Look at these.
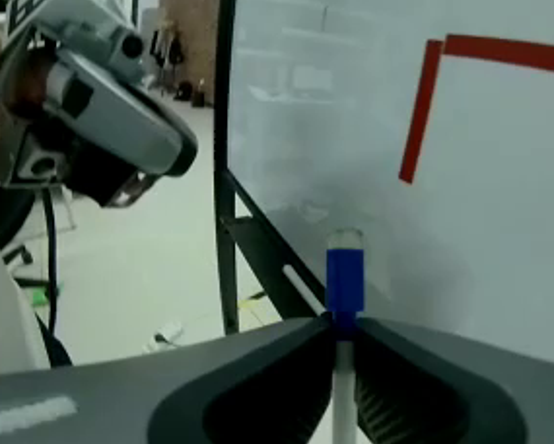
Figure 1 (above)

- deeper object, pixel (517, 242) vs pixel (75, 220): pixel (75, 220)
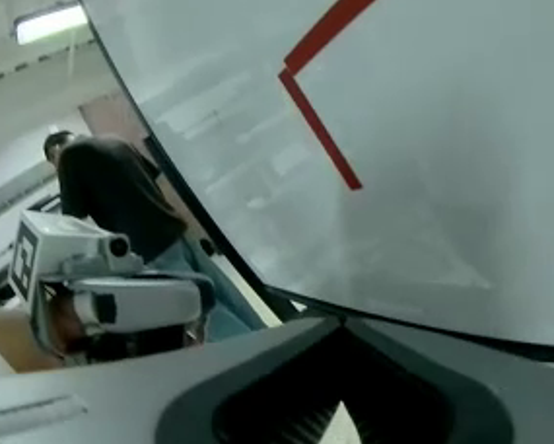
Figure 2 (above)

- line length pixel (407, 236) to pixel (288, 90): 11.1 centimeters
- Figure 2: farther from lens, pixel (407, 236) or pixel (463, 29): pixel (407, 236)
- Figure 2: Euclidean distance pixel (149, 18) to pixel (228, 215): 25.4 centimeters
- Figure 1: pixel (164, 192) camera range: 202.5 centimeters
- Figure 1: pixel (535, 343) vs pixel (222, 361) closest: pixel (222, 361)
